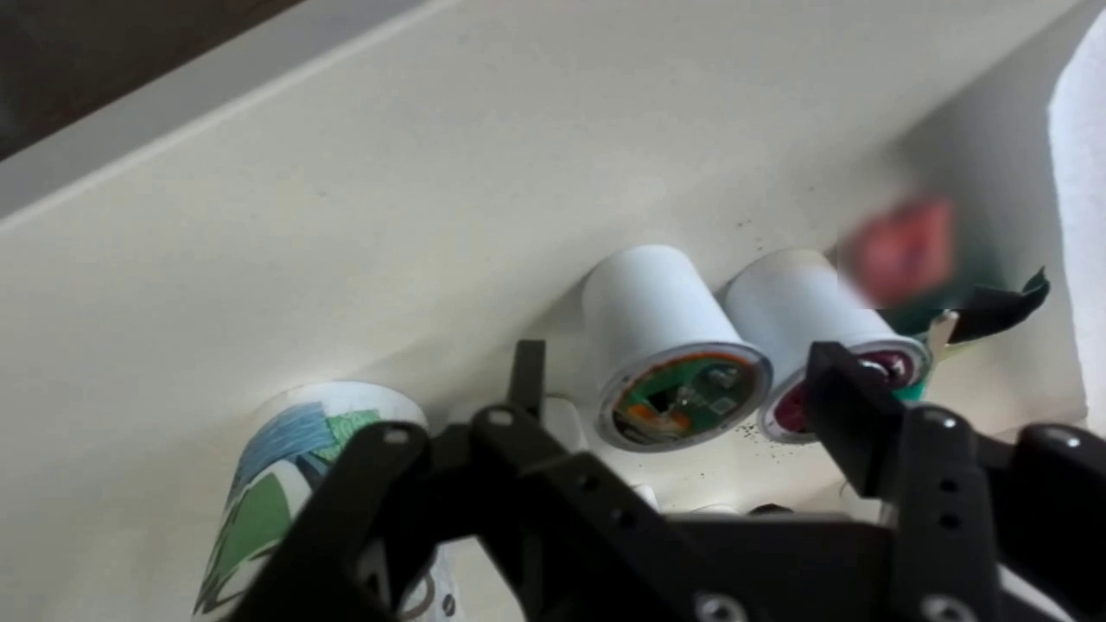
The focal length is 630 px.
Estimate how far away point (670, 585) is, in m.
0.072
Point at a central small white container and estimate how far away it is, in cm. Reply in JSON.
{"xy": [681, 377], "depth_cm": 15.8}
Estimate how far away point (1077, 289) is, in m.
0.215
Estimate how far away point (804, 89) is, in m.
0.158
